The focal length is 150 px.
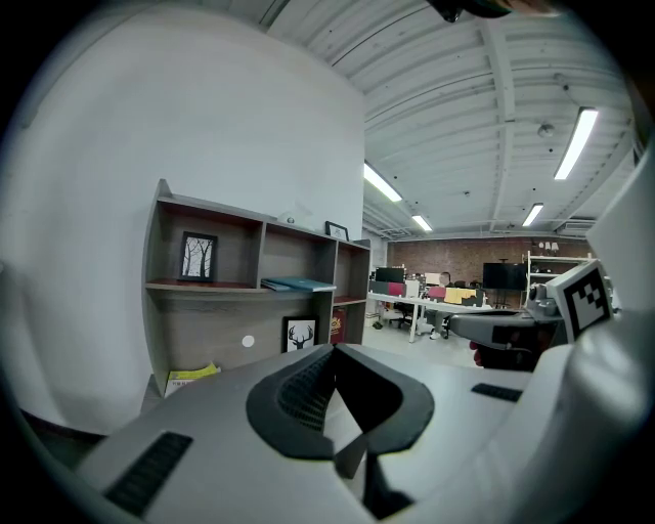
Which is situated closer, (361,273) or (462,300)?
(361,273)

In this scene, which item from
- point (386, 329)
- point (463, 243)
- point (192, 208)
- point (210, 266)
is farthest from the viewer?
point (463, 243)

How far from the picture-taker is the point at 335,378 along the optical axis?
0.327ft

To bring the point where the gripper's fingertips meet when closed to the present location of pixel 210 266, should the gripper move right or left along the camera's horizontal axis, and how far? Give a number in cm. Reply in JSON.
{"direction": "left", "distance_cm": 39.0}

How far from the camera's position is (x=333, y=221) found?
2.653 ft

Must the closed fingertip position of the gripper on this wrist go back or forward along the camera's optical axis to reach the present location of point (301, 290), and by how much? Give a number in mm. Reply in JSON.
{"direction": "forward", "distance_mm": 371}

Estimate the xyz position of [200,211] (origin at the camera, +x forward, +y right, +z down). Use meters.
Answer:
(0.343, -0.363, -0.152)

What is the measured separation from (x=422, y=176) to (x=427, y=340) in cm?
294.7

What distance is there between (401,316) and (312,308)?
11.977ft

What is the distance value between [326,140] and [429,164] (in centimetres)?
210.1

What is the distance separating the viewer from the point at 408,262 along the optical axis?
5.128m

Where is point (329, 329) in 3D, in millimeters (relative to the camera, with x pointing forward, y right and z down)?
(634, -6, 272)

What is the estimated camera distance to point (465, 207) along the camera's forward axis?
2.800 meters

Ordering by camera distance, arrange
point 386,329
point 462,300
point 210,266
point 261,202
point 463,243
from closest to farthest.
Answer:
1. point 210,266
2. point 261,202
3. point 462,300
4. point 386,329
5. point 463,243

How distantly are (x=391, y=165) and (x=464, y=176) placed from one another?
4.247 ft

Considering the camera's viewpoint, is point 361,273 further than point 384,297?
No

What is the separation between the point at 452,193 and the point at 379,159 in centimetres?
179.4

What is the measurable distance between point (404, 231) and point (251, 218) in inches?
207.70

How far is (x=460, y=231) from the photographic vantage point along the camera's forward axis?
400.5 centimetres

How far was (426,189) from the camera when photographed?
2.608 metres

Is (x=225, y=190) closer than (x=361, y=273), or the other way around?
(x=225, y=190)

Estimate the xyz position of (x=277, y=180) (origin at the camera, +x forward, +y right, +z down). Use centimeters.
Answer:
(59.0, -22.3, -36.2)

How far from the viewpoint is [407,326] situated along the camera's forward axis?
10.469 ft

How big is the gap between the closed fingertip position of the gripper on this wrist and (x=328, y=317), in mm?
560

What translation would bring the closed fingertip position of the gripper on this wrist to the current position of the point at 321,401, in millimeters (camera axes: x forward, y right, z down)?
(-26, -14, 38)

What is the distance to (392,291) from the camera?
271.9cm

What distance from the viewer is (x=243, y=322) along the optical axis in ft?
1.698
